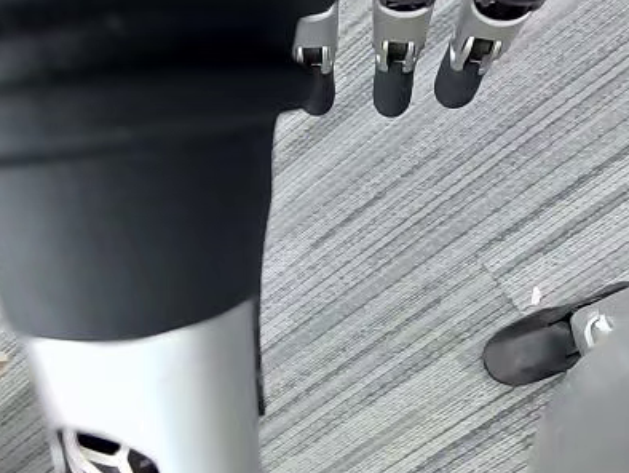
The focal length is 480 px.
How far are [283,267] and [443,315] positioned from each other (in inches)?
8.44

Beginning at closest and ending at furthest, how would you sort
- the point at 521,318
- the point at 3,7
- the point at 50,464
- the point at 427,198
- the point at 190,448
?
the point at 3,7 → the point at 190,448 → the point at 521,318 → the point at 427,198 → the point at 50,464

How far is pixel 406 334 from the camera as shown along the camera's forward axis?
585 millimetres

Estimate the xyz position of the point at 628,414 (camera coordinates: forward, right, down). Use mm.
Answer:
(200, 131, 74)

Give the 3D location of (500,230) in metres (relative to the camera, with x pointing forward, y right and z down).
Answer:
(0.559, 0.217, -0.006)

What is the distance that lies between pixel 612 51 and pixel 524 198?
0.637 feet

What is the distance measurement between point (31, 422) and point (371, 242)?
61.2 cm

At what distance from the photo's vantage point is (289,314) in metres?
0.635

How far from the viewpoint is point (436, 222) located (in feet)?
1.915

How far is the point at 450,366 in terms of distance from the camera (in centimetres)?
56.6

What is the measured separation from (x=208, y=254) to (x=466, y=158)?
570 millimetres

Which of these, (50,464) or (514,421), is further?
(50,464)

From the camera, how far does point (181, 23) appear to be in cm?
4.2

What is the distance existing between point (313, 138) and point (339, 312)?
0.774 ft

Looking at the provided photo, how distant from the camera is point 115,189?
0.045 meters

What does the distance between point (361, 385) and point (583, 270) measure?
289 millimetres

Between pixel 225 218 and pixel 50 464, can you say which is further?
pixel 50 464

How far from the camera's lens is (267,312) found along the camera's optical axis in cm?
64.5

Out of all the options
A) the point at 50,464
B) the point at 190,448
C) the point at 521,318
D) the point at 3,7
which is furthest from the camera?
the point at 50,464

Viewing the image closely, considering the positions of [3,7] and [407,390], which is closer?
[3,7]

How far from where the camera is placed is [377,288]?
601 mm

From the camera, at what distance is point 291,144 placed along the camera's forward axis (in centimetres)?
66.2

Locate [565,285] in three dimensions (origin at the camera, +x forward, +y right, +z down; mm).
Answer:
(536, 282, 55)
